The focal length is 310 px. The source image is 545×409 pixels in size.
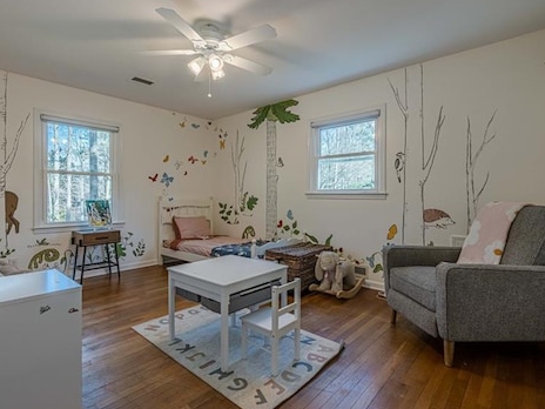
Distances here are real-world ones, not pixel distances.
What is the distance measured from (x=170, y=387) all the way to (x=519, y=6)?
3.35 meters

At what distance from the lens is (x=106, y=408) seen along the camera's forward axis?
59.9 inches

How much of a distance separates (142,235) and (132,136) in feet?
4.62

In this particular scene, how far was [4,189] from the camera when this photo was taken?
3.18 m

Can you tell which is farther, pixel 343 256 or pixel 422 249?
pixel 343 256

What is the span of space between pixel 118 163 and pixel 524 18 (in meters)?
4.40

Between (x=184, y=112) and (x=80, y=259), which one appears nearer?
(x=80, y=259)

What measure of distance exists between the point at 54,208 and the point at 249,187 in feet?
8.44

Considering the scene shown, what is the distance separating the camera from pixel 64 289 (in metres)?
1.16

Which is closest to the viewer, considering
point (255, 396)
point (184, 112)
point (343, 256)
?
point (255, 396)

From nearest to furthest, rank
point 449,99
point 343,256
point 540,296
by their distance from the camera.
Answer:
point 540,296, point 449,99, point 343,256

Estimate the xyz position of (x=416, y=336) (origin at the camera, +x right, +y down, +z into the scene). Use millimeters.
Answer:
(1069, 986, 2403)

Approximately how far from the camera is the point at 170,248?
437 centimetres

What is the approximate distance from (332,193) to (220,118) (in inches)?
97.7

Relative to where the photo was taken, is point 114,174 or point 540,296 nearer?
point 540,296

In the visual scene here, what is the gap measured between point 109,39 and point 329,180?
2.77 m

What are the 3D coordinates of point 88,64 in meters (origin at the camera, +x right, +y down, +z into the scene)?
(-1.84, -1.41, 2.95)

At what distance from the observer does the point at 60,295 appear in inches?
45.2

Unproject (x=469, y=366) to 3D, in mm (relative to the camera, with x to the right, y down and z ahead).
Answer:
(1214, 1000, 2016)

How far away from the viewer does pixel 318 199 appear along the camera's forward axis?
397cm

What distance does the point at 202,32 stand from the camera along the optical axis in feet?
7.38

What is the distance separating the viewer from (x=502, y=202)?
2558mm

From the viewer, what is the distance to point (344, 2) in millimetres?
2089
